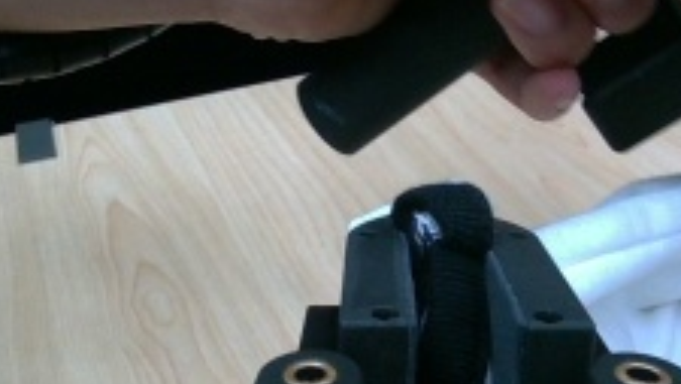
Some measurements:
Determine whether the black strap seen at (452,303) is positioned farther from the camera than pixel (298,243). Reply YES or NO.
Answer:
NO.
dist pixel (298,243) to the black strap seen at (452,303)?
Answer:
25.4 centimeters.
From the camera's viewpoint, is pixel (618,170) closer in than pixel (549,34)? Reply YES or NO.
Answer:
NO.
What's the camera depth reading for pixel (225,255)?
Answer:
33.4 centimeters.
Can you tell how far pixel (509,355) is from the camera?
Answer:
7.6 centimeters.
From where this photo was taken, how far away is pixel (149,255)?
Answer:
33.4 centimeters.
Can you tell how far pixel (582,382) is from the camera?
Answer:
7.1 centimeters.
